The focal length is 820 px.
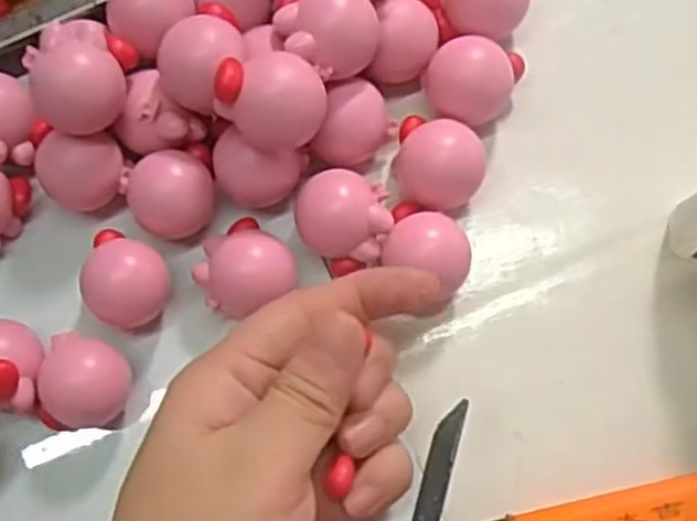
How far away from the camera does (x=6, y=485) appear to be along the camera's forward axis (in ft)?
0.889

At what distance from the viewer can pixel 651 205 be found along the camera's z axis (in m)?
0.294

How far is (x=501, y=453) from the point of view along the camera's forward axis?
0.902 ft

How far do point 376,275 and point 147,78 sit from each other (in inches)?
4.07

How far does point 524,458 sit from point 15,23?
9.05 inches

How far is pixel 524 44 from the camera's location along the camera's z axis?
0.308m

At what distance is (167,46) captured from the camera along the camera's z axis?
259mm

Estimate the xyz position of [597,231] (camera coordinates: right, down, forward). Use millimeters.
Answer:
(86, -10, 292)

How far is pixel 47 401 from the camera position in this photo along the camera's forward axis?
256 millimetres

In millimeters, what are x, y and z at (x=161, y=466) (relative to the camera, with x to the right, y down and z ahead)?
(-48, 53, 207)

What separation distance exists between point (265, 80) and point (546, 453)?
0.500 ft

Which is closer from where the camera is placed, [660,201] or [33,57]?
[33,57]

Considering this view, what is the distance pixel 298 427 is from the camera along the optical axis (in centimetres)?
22.1

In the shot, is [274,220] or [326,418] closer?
[326,418]

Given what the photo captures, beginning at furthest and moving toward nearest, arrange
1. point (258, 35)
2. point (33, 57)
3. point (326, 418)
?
point (258, 35) → point (33, 57) → point (326, 418)

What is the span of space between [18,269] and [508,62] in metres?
0.186

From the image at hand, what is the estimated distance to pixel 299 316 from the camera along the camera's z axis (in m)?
0.239

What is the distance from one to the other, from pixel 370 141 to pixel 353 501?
0.120 m

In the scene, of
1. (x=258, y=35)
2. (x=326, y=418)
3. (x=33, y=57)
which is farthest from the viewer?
(x=258, y=35)

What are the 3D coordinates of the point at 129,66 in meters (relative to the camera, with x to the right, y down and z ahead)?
(-0.071, -0.063, 0.268)

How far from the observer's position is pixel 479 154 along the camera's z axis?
0.278 meters

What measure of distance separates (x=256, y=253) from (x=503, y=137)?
101mm
